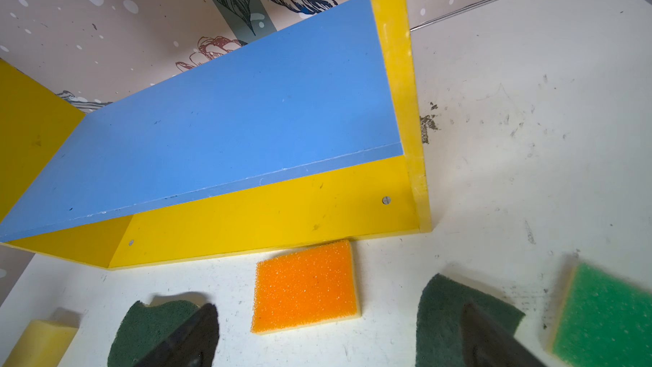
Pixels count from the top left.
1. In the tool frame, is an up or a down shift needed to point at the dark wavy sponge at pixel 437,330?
down
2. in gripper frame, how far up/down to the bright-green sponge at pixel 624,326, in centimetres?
down 6.8 centimetres
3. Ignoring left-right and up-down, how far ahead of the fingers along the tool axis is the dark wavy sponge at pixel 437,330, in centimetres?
6.1 centimetres
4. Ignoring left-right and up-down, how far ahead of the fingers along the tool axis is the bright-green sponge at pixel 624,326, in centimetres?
4.2 centimetres
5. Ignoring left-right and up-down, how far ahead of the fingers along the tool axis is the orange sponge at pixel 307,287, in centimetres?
11.5 centimetres
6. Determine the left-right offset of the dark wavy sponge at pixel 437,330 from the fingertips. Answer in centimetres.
right 7.8 centimetres
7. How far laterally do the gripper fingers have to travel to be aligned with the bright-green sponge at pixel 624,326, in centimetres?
right 19.0 centimetres
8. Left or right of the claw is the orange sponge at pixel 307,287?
left
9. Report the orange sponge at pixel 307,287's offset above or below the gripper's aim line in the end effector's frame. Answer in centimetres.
down 12.1 centimetres
